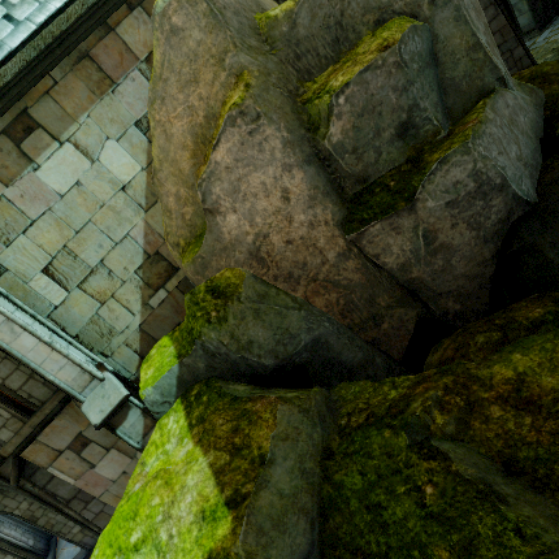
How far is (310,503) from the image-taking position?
3.11 m

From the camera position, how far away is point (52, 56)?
7333mm

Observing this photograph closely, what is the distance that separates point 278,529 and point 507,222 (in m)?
4.73

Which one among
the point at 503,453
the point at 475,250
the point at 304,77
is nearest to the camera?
the point at 503,453

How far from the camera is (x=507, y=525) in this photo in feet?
7.19

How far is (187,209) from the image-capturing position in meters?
6.63

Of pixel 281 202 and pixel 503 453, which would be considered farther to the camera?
pixel 281 202

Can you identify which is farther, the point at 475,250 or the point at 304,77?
the point at 304,77

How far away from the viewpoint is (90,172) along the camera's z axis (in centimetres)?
786

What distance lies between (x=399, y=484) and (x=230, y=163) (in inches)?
177

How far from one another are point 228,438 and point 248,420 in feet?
0.81

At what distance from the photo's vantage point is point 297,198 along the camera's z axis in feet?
19.3

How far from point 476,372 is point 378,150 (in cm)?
342

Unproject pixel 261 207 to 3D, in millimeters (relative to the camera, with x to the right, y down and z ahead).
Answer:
(-243, -972, 5948)

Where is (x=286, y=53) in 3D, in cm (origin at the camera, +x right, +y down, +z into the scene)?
(10, -310, 615)

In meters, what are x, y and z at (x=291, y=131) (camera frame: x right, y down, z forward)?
(0.17, -1.91, 5.73)

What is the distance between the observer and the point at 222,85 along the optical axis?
19.8 ft

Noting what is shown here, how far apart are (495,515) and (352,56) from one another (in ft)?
18.4

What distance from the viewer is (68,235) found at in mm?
7815

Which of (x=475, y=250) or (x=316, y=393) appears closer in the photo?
(x=316, y=393)

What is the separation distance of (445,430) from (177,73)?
5780 mm

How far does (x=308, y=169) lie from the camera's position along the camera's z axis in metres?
5.80

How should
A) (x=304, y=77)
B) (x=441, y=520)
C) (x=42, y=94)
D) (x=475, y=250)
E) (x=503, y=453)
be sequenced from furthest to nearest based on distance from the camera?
(x=42, y=94) > (x=304, y=77) > (x=475, y=250) > (x=503, y=453) > (x=441, y=520)
